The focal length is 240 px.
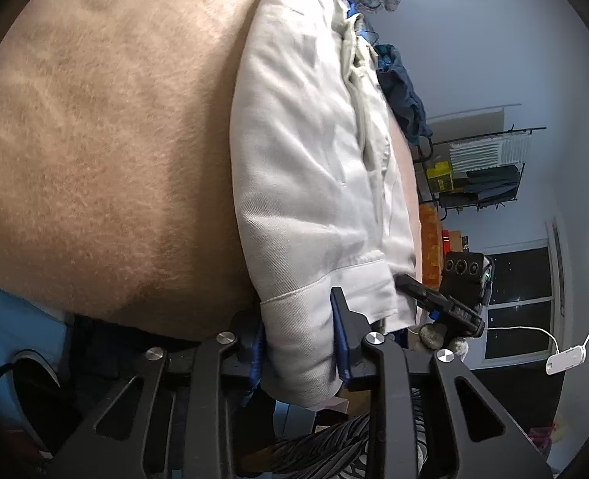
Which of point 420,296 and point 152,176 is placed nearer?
point 152,176

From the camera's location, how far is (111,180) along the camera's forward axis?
6.9 centimetres

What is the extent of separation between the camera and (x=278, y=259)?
97 millimetres

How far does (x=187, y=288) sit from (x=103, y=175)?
0.061 metres

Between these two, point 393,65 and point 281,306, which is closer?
point 281,306

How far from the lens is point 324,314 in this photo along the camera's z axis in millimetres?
100

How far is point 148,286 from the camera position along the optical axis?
8.6 centimetres

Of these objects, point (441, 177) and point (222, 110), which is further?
point (441, 177)

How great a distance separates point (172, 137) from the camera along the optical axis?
0.293ft

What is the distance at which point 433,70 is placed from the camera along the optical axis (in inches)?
50.39

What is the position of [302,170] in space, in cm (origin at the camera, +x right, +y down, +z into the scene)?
(0.4, -3.7, 12.4)

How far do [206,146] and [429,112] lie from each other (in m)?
2.379

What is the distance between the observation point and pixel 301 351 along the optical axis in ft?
0.288

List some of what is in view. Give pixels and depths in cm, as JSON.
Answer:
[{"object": "tan bed", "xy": [106, 163], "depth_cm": 6.7}]

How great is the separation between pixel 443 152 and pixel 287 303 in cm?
243.8

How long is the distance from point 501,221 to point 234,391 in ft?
11.822

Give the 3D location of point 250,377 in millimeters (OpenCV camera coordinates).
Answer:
(-15, 45, 68)

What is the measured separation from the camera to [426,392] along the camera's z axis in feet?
0.204
